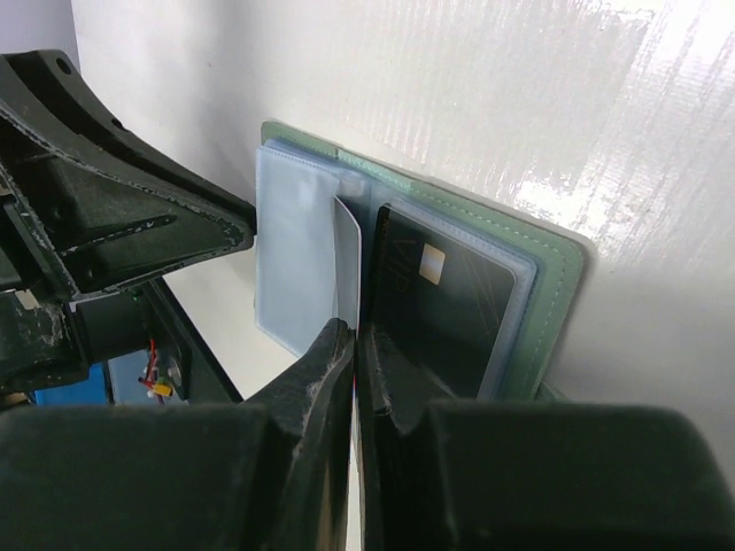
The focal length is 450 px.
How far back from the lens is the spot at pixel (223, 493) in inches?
1.1 inches
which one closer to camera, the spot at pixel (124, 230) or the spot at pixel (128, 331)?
the spot at pixel (124, 230)
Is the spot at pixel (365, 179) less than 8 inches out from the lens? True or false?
true
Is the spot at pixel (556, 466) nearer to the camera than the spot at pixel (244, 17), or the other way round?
the spot at pixel (556, 466)
